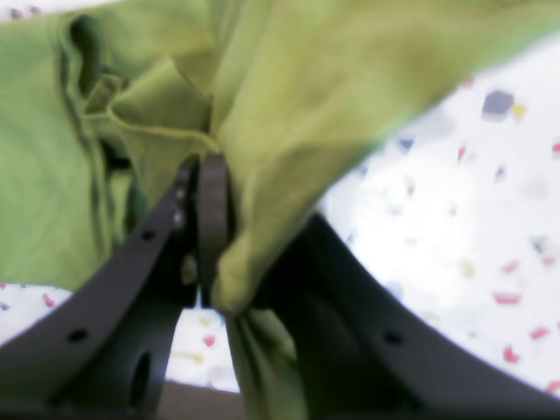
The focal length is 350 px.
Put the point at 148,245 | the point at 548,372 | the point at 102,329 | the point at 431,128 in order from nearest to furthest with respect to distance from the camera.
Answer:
the point at 102,329, the point at 148,245, the point at 431,128, the point at 548,372

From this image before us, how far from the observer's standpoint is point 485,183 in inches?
7.55

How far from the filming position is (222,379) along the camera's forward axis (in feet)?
0.793

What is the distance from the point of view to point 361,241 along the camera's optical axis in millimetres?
208

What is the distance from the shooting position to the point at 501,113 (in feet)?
0.593

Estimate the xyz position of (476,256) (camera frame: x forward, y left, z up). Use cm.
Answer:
(20.3, -10.3, -2.5)

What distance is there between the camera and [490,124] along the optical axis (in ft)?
0.600

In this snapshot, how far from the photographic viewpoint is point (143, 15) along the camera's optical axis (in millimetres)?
157

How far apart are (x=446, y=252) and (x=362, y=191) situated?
5.6 cm

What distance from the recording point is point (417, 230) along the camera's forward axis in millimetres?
203

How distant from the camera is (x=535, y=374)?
22.0 centimetres

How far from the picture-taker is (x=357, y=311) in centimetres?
6.6

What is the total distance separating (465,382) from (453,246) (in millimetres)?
164

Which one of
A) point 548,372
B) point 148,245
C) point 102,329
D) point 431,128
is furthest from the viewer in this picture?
point 548,372

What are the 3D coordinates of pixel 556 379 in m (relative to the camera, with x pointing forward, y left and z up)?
(0.220, -0.156, -0.096)

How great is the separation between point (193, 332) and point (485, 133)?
0.679ft

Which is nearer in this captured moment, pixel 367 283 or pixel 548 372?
pixel 367 283

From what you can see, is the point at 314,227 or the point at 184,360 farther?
the point at 184,360

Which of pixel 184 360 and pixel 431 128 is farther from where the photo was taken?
pixel 184 360

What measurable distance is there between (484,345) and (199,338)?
17.4 cm

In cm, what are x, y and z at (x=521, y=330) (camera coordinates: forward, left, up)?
(21.3, -13.2, -6.7)

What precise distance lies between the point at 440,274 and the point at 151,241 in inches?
6.96

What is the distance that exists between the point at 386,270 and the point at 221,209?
14.7 centimetres
